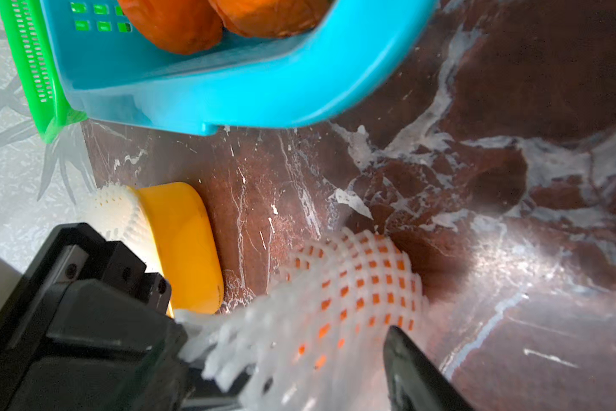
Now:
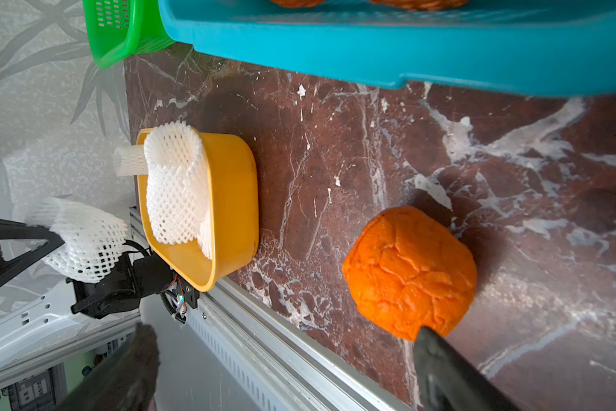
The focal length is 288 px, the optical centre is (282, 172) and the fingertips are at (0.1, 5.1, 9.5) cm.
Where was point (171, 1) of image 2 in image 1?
[68, 73]
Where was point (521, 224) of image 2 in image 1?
[431, 221]
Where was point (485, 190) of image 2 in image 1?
[394, 193]
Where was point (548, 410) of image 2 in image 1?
[504, 410]
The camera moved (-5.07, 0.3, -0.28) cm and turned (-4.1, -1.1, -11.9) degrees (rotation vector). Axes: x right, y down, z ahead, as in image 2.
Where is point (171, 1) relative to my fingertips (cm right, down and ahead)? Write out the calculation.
Match in image 1: (68, 73)
Lens distortion: small
Corrected for the turn = (68, 73) rotated by (4.1, 1.1, 11.9) degrees = (97, 8)
Shift in x = 97 - 171 = -74 px
Pixels from centre = 97 - 282 = -185 px
Depth = (focal length * move right - pixels from centre * move ahead) / shift = (288 * (-5.07) - (-185) * (-0.28)) / (-74) = (-1460.16 - 51.8) / (-74) = -1511.96 / (-74) = 20.4 cm
Right of the camera ≈ -7.8 cm
Down from the camera ≈ -11.3 cm
From the fingertips = (right, down, depth) - fingertips = (-7.8, -11.3, 20.4) - (0.1, 5.1, 9.5) = (-7.9, -16.4, 10.9) cm
Between the fingers? no
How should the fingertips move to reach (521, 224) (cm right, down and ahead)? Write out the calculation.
Match in image 1: (431, 221)
Lens distortion: small
Corrected for the turn = (431, 221) rotated by (4.1, 1.1, 11.9) degrees = (425, 231)
Shift in x = 425 - 521 = -96 px
Pixels from centre = 425 - 282 = 143 px
Depth = (focal length * move right - pixels from centre * move ahead) / shift = (288 * (-5.07) - 143 * (-0.28)) / (-96) = (-1460.16 - (-40.04)) / (-96) = -1420.12 / (-96) = 14.8 cm
Right of the camera ≈ 12.4 cm
Down from the camera ≈ 2.5 cm
From the fingertips = (right, down, depth) - fingertips = (12.4, 2.5, 14.8) - (0.1, 5.1, 9.5) = (12.3, -2.6, 5.3) cm
Between the fingers? no
